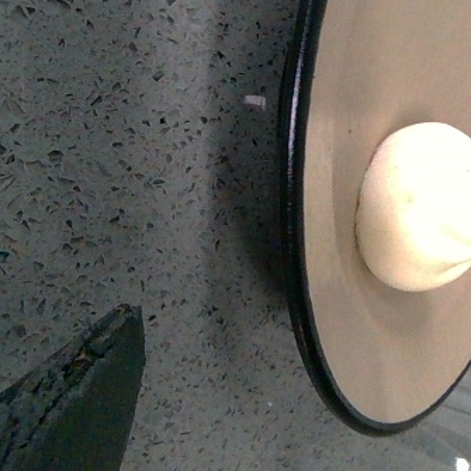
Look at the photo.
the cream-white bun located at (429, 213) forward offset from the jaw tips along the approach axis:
7.2 cm.
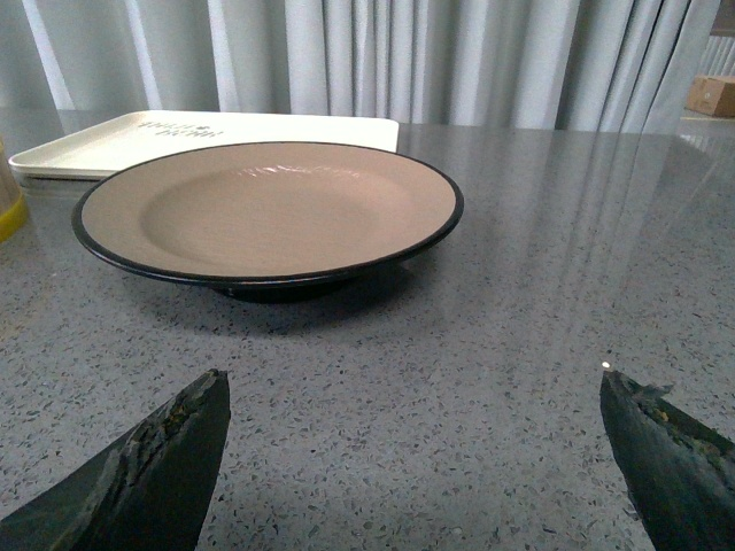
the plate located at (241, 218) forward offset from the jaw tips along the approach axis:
21.5 cm.
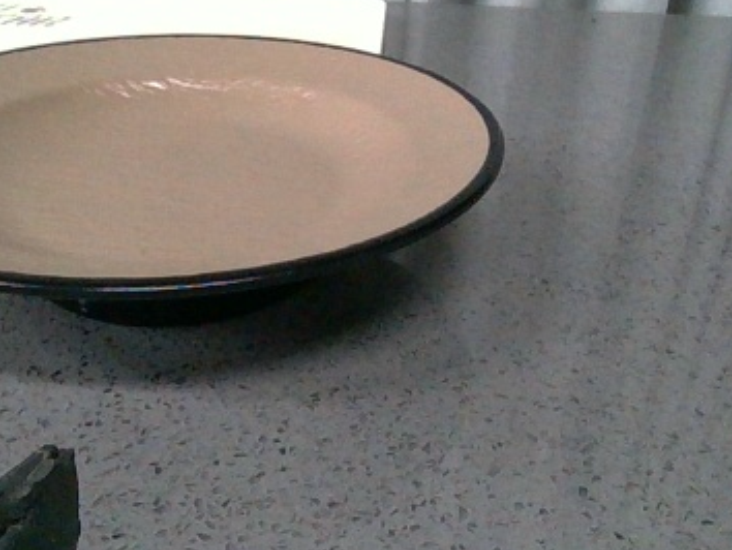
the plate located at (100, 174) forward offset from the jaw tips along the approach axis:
21.4 cm.
